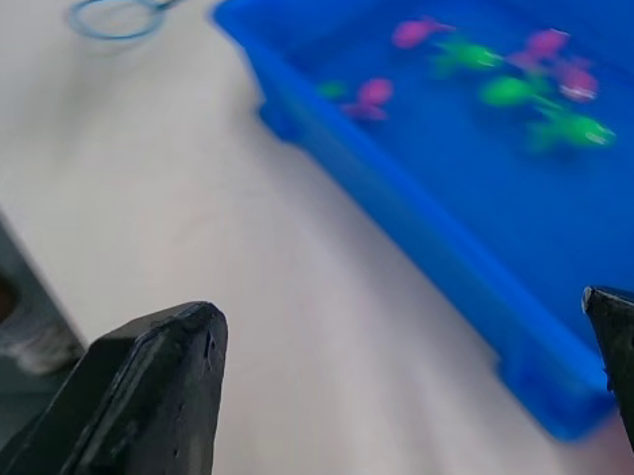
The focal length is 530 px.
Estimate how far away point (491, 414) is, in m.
0.238
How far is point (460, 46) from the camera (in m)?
0.331
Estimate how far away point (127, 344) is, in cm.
6.9
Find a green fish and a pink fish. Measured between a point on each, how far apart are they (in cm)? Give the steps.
Green fish: at (464, 54), depth ≈ 32.7 cm
Pink fish: at (413, 31), depth ≈ 34.5 cm
Gap across the image ≈ 3.8 cm
Depth gap = 34.5 - 32.7 = 1.8 cm
Distance = √(gap across the image² + depth gap²) = √(3.8² + 1.8²) = 4.2 cm
